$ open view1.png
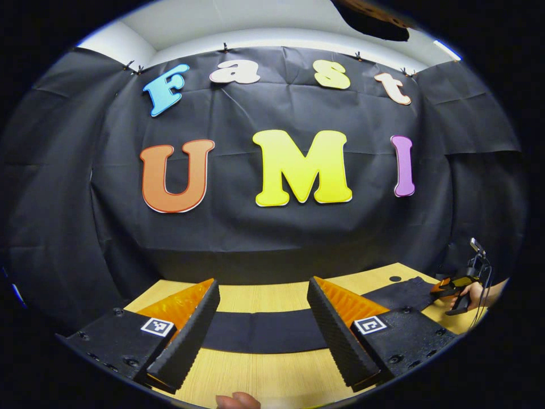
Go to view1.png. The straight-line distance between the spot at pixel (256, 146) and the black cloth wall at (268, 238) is 0.362 m.
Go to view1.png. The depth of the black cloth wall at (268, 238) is 0.598 m.
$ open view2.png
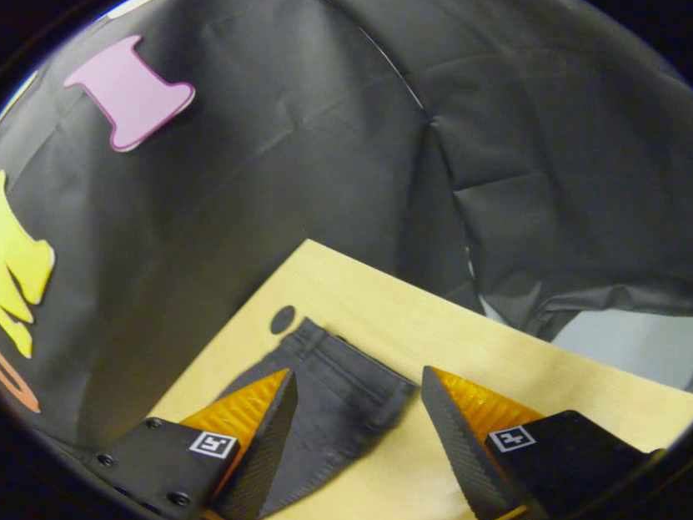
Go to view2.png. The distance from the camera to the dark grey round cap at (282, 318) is 0.364 m.
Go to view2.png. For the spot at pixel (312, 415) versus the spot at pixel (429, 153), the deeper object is the spot at pixel (429, 153).
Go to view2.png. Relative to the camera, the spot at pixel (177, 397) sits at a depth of 0.388 m.
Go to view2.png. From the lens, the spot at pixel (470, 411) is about 0.085 m away.
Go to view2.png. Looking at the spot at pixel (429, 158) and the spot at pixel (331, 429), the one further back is the spot at pixel (429, 158).
